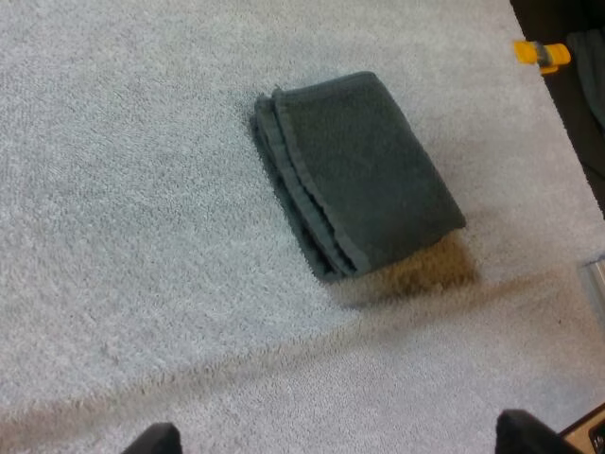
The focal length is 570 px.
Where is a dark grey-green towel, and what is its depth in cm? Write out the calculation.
Pixel: (366, 200)
Edges: (310, 87), (396, 260)
Span in pixels = √((396 − 310)² + (260 − 87)²) = 193 px
Physical span ≈ 14.0 cm
Distance from the camera = focal length × physical span ÷ span in pixels = 570 × 14.0 ÷ 193 = 41.3 cm
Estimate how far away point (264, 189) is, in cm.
38.5
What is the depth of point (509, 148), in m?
0.568
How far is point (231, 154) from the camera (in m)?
0.378
